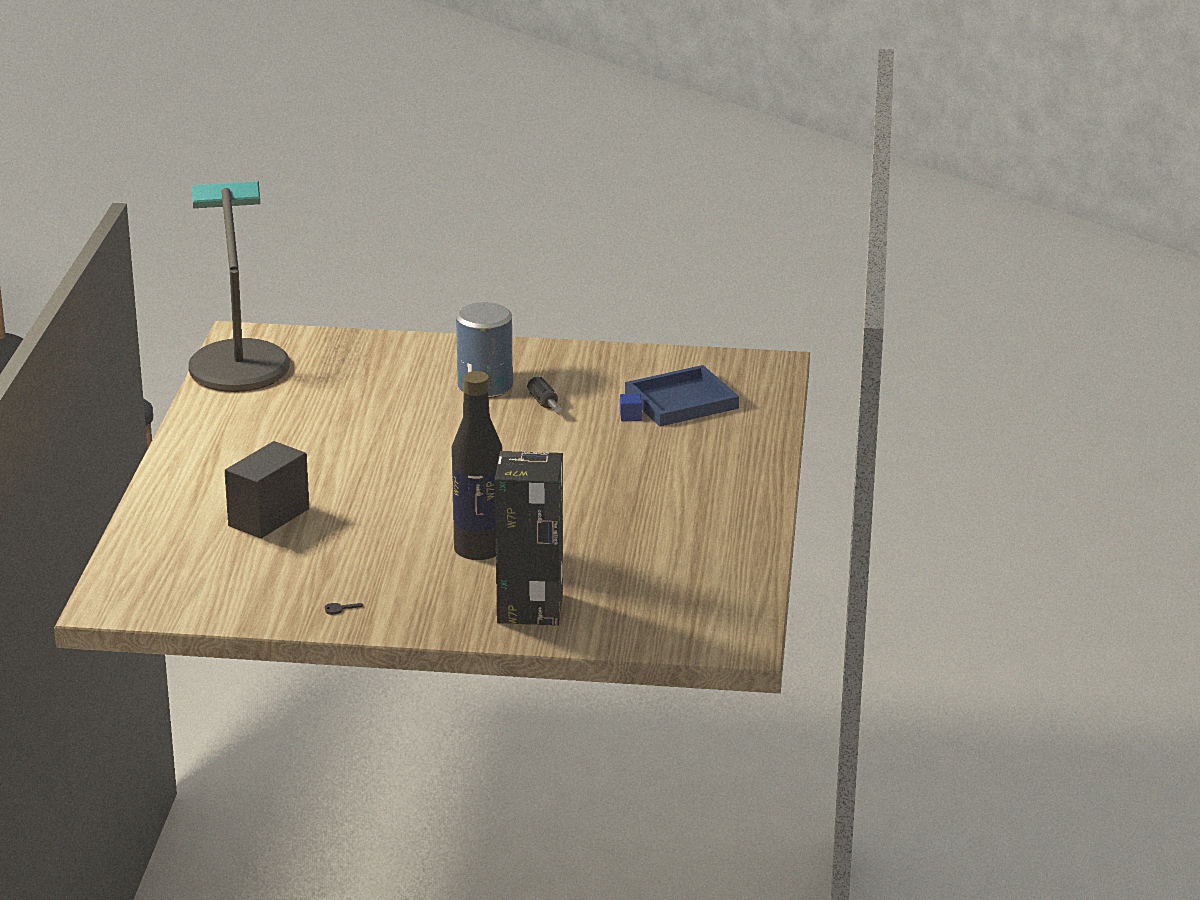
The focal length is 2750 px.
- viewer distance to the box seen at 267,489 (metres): 3.3
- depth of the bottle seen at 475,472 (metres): 3.2
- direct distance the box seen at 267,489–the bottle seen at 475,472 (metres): 0.3
